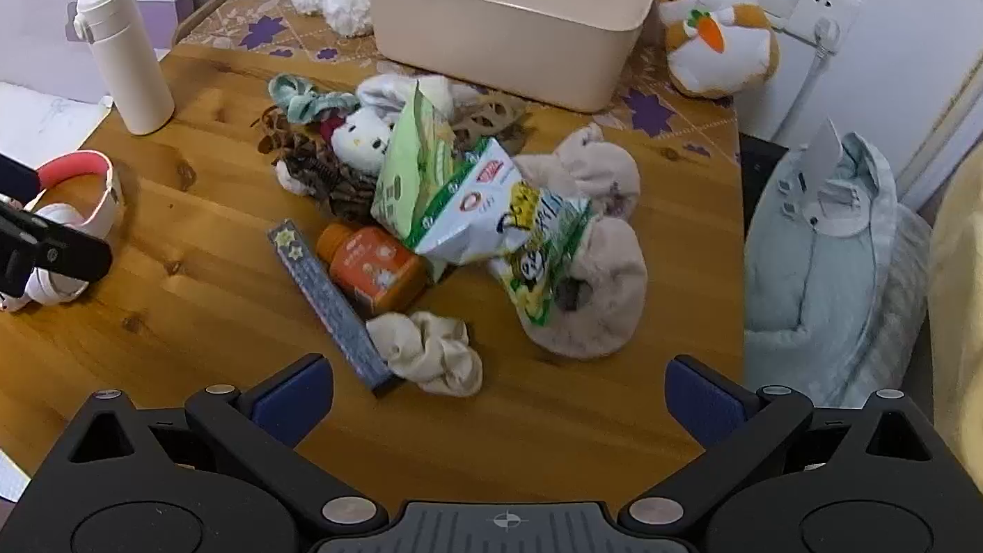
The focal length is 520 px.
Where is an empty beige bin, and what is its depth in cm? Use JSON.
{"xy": [509, 43], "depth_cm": 48.5}
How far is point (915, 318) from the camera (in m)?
0.493
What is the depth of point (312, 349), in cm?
36.5
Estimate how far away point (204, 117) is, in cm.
49.7
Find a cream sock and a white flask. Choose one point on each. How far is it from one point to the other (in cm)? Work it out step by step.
Cream sock: pixel (434, 352), depth ≈ 33.2 cm
White flask: pixel (127, 56), depth ≈ 41.3 cm
Difference in the image plane ≈ 43.7 cm
Depth difference = 41.3 - 33.2 = 8.1 cm
Distance = √(difference in the image plane² + depth difference²) = √(43.7² + 8.1²) = 44.4 cm
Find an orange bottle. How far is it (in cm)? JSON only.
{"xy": [374, 269], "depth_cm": 36.8}
